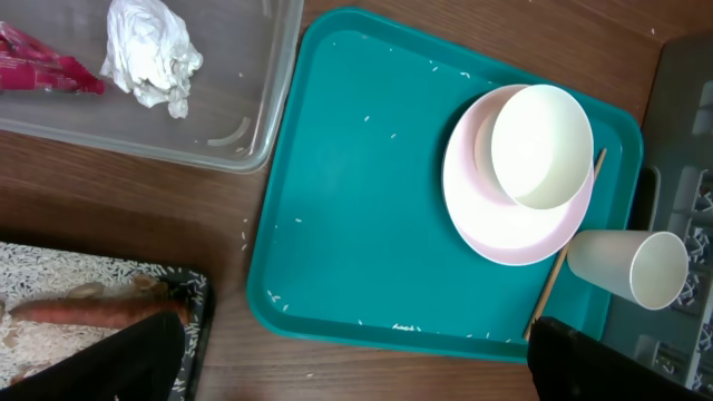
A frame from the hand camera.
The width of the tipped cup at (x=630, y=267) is 6.7 cm.
